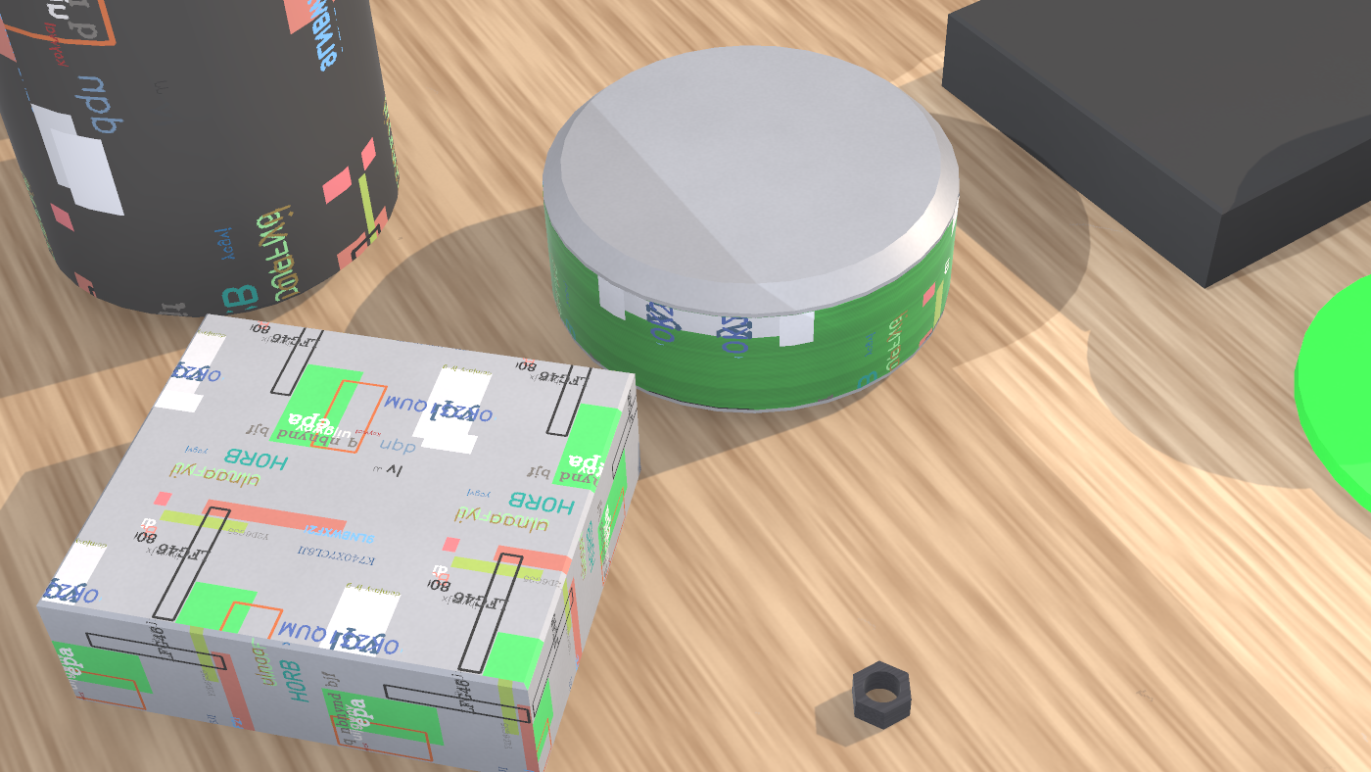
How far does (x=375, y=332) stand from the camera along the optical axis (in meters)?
0.39

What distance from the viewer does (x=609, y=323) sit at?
366 millimetres

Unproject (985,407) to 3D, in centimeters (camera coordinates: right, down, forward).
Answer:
(6.0, 0.4, 37.4)

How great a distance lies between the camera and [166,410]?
339 mm

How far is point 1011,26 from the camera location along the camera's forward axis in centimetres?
42.8

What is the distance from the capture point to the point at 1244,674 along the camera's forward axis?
0.33 m

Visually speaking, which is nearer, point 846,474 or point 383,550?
point 383,550

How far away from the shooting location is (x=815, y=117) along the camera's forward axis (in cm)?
38.5

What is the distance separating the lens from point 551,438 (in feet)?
1.09

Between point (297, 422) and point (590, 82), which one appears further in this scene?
point (590, 82)

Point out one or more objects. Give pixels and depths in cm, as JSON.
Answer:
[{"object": "can", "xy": [751, 227], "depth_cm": 36.1}, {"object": "nut", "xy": [885, 681], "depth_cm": 32.5}]

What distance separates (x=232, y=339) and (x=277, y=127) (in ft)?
0.15

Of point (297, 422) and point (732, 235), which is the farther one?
point (732, 235)

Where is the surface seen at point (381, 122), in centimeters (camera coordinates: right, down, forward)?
(-6.5, -5.6, 39.8)

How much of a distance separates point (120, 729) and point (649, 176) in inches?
5.72

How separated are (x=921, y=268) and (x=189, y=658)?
0.508ft

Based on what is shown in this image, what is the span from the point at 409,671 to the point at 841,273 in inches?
4.46

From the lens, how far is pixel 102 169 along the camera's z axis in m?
0.36
